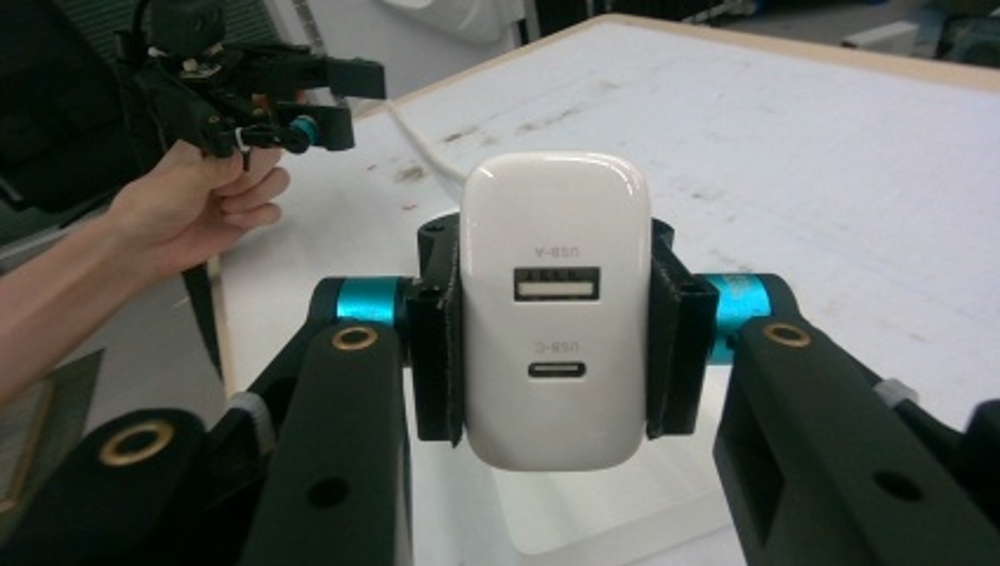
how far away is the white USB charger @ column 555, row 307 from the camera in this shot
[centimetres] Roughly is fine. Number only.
9
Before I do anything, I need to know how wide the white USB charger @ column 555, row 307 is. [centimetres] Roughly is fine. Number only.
3
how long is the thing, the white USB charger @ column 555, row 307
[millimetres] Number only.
58
